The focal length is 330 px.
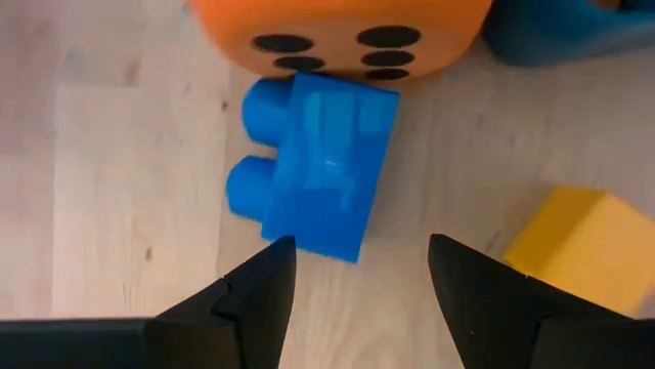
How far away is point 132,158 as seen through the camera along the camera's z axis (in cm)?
16.1

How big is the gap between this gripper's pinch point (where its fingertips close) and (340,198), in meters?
0.017

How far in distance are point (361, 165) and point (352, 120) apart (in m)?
0.015

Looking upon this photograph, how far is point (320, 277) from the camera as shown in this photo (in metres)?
0.152

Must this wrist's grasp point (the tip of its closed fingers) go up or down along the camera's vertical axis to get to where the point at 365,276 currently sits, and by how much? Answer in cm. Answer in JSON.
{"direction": "down", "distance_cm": 2.1}

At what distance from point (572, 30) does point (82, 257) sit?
0.728 feet

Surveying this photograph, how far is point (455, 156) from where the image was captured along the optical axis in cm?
14.1

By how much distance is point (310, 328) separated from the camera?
0.154 meters

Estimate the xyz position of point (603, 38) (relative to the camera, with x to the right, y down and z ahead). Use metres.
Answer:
(0.072, -0.039, 0.087)

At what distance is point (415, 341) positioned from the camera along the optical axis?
148 millimetres

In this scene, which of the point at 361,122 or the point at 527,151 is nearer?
the point at 361,122

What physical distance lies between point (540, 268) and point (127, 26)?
204 mm

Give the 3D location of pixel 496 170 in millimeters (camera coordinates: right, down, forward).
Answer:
(70, -7, 139)

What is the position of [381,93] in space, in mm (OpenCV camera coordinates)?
(17, -31, 110)

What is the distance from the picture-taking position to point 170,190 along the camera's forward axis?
159 millimetres

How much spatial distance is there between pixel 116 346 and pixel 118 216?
0.502 feet

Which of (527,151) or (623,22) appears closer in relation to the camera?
(623,22)

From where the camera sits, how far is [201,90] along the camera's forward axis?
0.506 ft

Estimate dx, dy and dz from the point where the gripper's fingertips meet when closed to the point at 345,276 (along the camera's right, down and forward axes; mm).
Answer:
(-3, 21, 41)

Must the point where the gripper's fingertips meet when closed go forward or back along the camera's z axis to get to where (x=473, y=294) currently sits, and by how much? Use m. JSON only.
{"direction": "back", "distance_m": 0.031}

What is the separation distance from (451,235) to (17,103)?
22.3cm

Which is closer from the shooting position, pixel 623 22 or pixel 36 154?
pixel 623 22

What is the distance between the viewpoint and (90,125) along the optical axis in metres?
0.163

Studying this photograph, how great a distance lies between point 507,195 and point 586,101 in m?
0.048

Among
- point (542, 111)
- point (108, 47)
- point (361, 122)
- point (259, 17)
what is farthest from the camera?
point (108, 47)

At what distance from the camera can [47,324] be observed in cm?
3.5

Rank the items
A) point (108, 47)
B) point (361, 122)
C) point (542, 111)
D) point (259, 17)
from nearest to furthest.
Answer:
point (259, 17) → point (361, 122) → point (542, 111) → point (108, 47)
